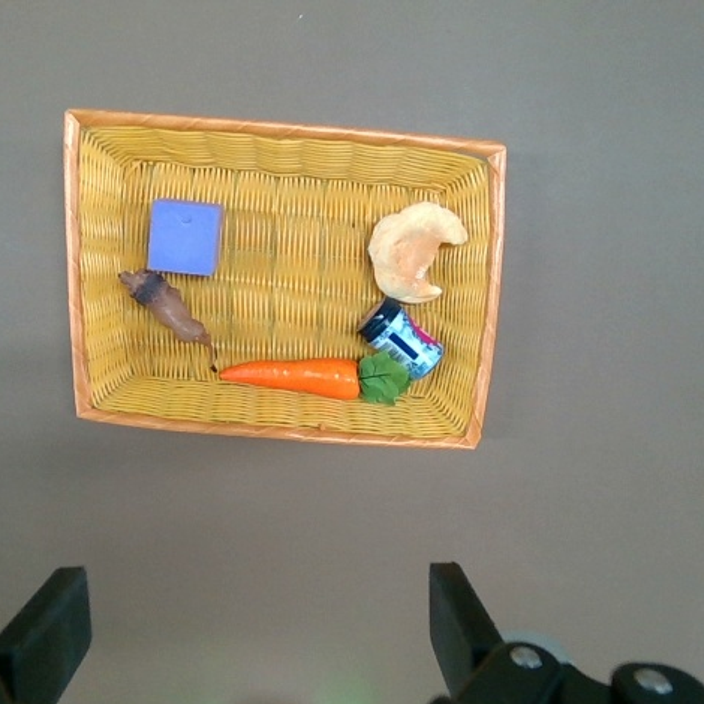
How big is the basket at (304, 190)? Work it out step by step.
Physical size ≈ 39.7 cm
Edge pixels: (67, 265), (498, 297)
Size in the image = sqrt((498 - 67)^2 + (297 - 265)^2) = 432 px
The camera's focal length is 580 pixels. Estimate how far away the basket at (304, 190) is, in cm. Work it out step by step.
Depth = focal length * physical size / size in the image = 580 * 39.7 / 432 = 53.3 cm
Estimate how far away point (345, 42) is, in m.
0.558
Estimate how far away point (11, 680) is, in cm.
11.0
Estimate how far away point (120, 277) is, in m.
0.535
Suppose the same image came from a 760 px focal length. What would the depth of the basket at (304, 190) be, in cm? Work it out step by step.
Depth = focal length * physical size / size in the image = 760 * 39.7 / 432 = 69.8 cm
